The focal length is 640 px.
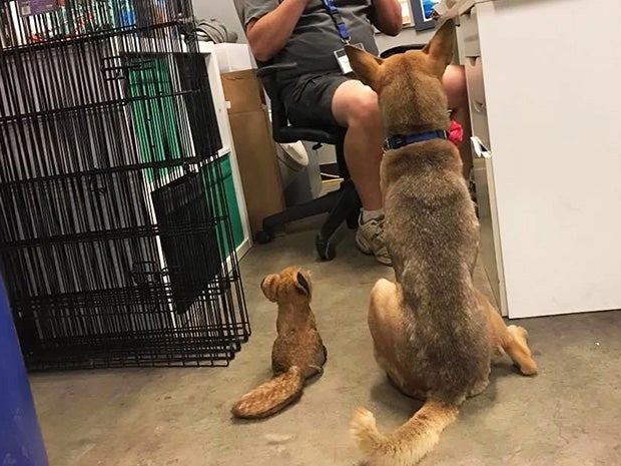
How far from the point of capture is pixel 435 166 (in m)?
1.39

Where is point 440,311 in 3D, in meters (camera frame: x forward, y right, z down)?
(1.28, 0.26, 0.16)

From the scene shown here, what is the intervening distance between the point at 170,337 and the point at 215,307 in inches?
6.2

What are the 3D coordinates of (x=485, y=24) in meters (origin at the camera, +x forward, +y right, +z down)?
(1.54, 0.42, -0.51)

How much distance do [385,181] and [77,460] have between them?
922 mm

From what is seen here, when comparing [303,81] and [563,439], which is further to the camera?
[303,81]

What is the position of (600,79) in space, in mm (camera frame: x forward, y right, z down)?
(1527, 701, -371)

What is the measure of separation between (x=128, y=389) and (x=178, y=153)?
2.17ft

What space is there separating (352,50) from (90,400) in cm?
111

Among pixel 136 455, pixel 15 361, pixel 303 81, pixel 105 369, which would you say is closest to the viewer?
pixel 15 361

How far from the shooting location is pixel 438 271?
4.26ft

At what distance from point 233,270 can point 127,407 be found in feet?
1.52

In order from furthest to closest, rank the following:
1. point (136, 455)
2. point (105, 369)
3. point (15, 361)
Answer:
point (105, 369) > point (136, 455) > point (15, 361)

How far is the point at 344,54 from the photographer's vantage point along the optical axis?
2.40 meters

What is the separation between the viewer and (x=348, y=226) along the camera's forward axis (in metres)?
2.97

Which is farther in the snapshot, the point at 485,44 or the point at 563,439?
the point at 485,44

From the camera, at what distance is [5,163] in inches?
73.0

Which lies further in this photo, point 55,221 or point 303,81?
point 303,81

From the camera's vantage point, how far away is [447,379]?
1272mm

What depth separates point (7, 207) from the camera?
187 centimetres

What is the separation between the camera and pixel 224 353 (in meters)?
1.80

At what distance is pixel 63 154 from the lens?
71.5 inches

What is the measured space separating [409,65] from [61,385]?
1.27 m
